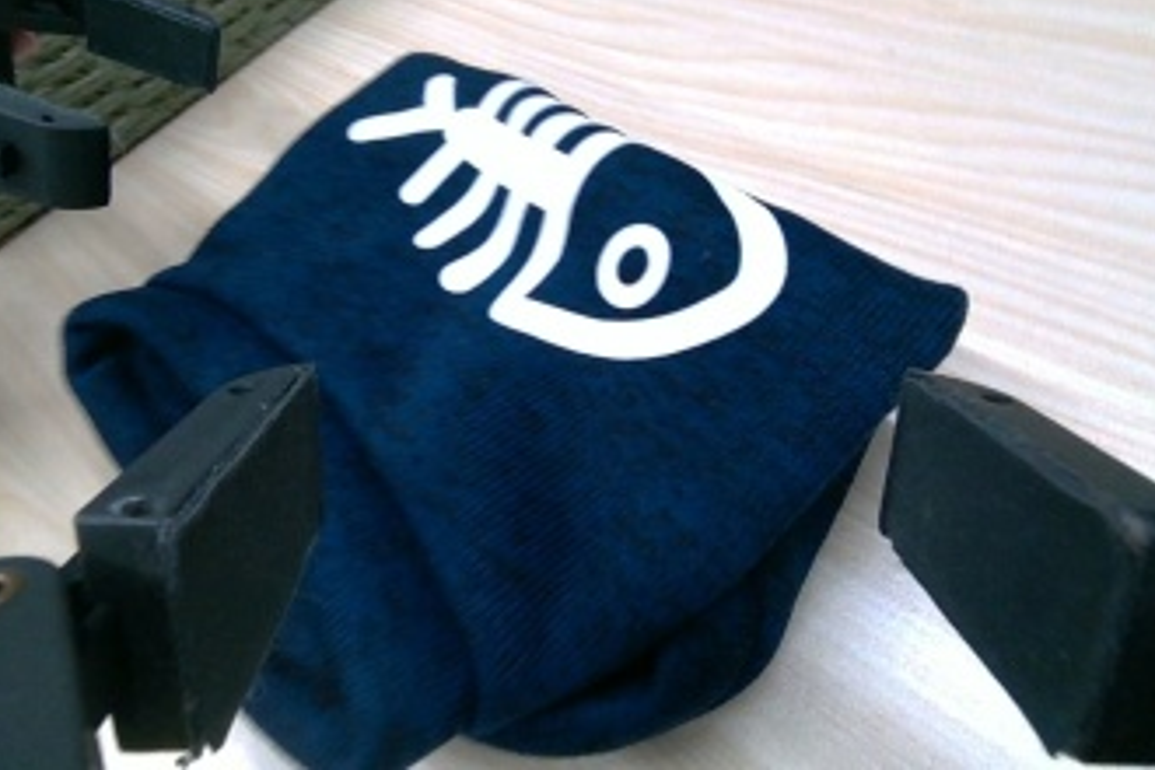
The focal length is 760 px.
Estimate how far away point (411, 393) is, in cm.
18.4
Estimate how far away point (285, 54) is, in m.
0.385
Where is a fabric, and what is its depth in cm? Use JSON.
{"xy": [614, 351], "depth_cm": 17.7}
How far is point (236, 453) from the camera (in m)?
0.074
